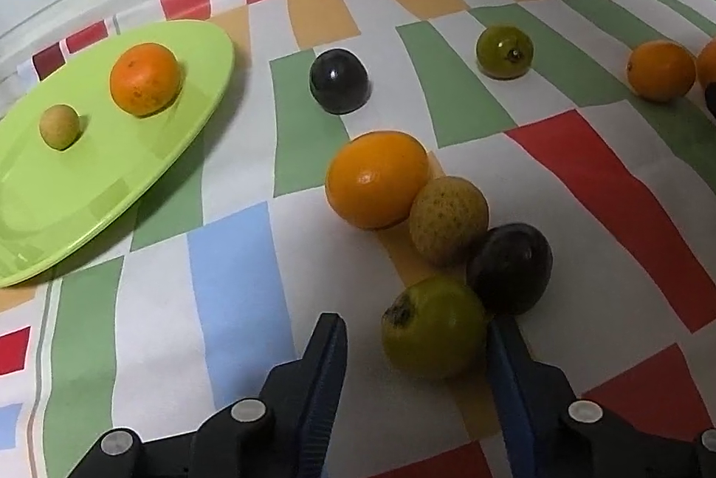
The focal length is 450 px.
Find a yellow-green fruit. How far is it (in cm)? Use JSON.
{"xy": [432, 327], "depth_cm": 11.1}
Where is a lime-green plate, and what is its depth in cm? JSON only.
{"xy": [52, 220], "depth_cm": 17.4}
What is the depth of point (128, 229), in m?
0.172
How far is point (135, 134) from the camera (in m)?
0.209
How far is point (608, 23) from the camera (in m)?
0.251
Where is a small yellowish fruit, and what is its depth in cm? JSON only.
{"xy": [60, 125], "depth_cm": 20.1}
